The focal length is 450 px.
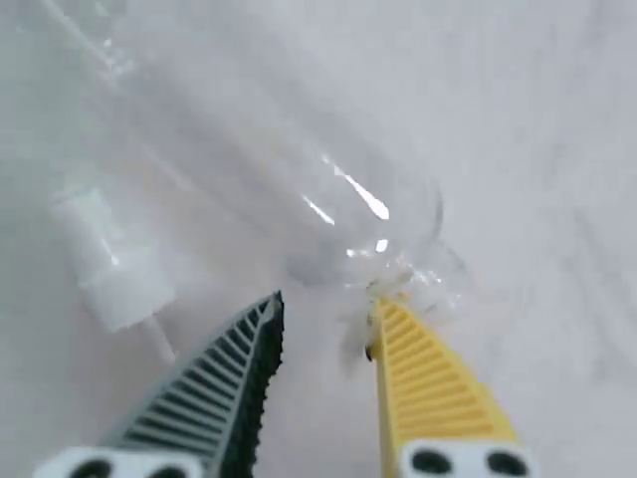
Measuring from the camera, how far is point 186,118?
0.131 meters

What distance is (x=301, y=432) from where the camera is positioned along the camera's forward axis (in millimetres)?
163

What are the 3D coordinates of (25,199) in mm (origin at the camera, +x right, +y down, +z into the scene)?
(-90, -13, 138)

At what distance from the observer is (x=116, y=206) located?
141 mm

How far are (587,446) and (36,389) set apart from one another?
19.9cm

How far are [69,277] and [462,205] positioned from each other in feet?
0.415

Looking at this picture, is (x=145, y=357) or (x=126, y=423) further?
(x=145, y=357)

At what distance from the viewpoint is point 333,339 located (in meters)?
0.154

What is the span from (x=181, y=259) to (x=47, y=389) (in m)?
0.071

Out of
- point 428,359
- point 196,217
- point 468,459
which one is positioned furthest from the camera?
point 196,217

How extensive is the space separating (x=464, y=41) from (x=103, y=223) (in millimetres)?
118

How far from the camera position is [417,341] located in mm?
111

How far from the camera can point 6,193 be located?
137 millimetres

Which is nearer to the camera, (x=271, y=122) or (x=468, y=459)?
(x=468, y=459)

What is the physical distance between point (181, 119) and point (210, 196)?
2.4 cm

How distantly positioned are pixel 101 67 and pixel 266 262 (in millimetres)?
74

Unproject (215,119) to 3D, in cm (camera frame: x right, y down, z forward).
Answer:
(-3.0, -3.5, 13.0)

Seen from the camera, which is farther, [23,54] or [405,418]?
[23,54]

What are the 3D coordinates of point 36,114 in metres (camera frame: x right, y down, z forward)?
(-0.081, -0.037, 0.129)

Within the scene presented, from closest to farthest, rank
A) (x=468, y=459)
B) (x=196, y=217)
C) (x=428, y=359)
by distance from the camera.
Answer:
(x=468, y=459)
(x=428, y=359)
(x=196, y=217)

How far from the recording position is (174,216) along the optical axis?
144mm

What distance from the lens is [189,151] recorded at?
0.135 m

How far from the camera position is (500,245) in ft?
0.458
